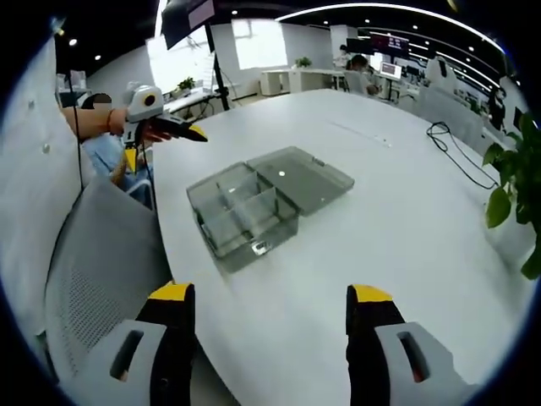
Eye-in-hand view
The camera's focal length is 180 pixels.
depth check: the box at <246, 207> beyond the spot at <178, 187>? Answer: no
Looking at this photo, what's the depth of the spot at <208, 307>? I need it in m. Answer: 0.187 m
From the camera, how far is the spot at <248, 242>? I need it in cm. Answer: 19.4 cm
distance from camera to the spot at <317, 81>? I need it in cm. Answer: 323.0 cm
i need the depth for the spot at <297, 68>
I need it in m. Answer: 3.311 m
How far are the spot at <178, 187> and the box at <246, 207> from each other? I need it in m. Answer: 0.232 m
